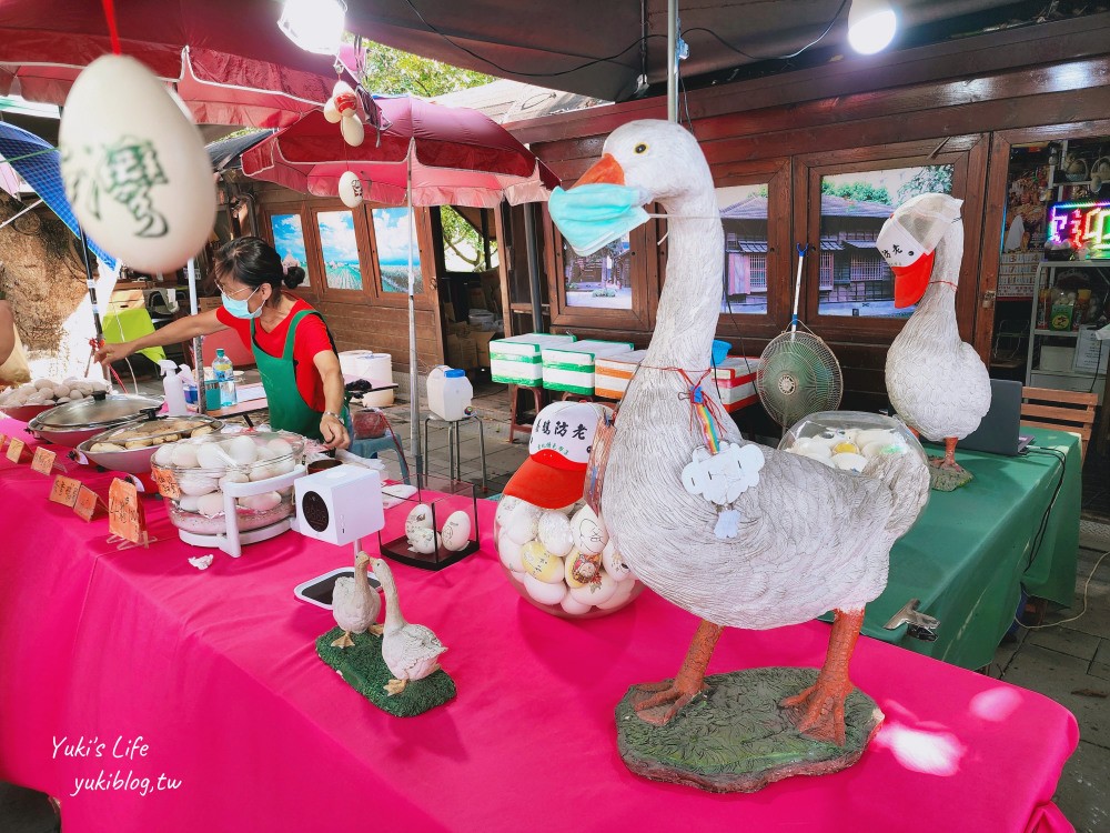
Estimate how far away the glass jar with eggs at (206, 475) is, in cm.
168.5
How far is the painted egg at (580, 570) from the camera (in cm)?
124.6
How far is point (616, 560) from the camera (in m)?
1.249
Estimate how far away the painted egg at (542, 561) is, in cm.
125.3
